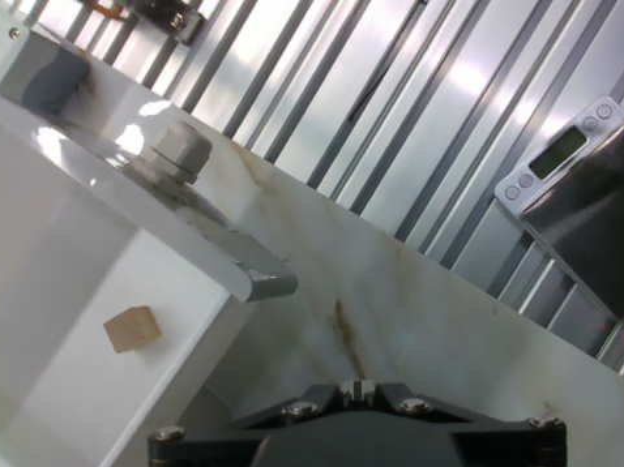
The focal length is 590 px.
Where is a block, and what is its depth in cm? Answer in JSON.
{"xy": [131, 328], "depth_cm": 33.8}
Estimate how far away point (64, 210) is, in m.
0.366
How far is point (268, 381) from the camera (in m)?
0.453
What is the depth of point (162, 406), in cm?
27.8
